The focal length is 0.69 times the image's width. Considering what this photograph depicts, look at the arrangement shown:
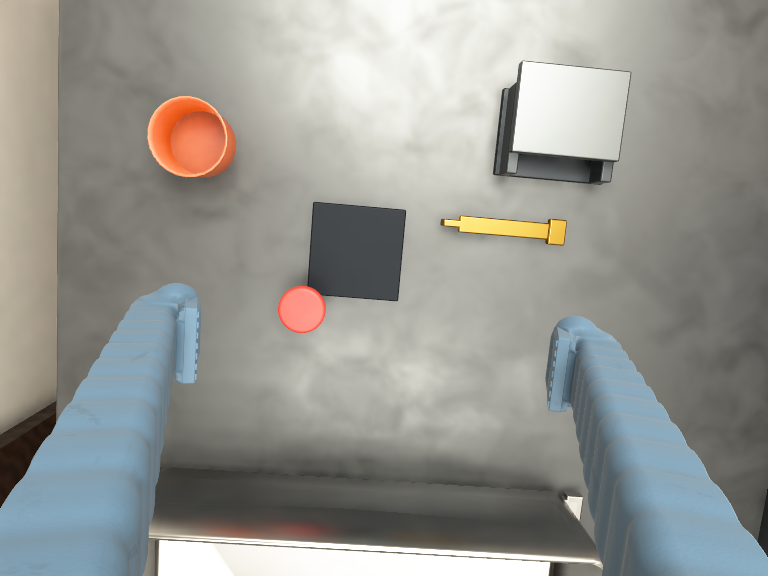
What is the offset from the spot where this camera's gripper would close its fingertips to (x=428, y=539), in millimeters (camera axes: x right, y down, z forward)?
(47, 210, 209)

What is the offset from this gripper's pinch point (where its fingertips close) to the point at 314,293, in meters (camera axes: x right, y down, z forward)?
(-0.065, -0.024, 0.236)

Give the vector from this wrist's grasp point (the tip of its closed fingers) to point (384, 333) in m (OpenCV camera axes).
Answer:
(0.005, 0.021, 0.298)

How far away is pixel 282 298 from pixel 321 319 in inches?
1.75

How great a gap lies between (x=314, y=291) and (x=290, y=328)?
0.045 metres

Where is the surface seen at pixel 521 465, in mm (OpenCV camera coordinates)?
(161, 208, 627)

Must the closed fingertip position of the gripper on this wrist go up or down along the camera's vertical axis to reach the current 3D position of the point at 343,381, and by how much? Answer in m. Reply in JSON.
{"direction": "down", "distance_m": 0.076}

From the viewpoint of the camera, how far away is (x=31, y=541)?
0.082m

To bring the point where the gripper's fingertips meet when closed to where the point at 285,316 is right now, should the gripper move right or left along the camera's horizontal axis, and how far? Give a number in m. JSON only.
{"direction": "left", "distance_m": 0.095}

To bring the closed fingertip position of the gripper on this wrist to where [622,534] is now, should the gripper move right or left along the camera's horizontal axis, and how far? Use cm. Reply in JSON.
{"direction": "right", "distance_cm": 5.6}

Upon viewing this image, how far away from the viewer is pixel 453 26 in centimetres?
55.8

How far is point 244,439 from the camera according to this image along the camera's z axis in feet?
2.001

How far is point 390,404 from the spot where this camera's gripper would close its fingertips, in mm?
326

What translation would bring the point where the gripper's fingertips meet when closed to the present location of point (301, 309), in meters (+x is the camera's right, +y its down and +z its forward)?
(-0.079, -0.008, 0.237)

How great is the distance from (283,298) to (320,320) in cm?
4.3

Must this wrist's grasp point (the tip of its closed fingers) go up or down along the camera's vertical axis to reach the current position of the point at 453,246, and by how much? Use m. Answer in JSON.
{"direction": "up", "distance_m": 0.075}

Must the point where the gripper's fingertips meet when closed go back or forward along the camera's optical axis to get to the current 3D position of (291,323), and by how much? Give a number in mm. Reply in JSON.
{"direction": "forward", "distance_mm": 239}

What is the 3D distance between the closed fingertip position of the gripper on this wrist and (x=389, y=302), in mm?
294

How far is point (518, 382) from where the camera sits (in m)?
0.613

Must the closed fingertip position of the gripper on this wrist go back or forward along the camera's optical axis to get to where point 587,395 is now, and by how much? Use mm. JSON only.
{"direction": "back", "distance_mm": 103}
